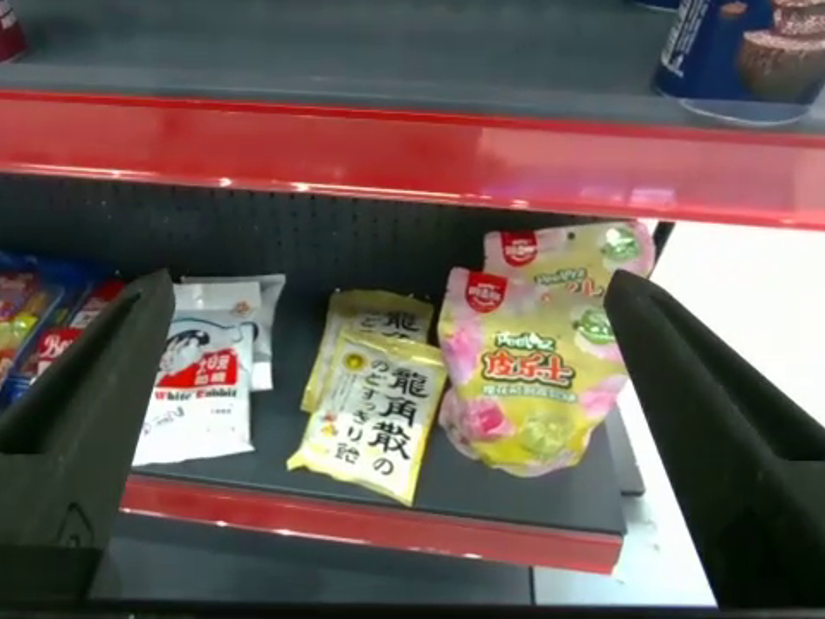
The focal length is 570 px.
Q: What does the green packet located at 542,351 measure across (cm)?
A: 15.6 centimetres
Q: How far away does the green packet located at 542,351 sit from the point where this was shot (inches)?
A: 19.7 inches
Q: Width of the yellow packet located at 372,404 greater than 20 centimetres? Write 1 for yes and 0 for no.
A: 0
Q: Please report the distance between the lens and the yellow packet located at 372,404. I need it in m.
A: 0.612 metres
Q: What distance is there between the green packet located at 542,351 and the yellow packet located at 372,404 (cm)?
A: 19.5 centimetres
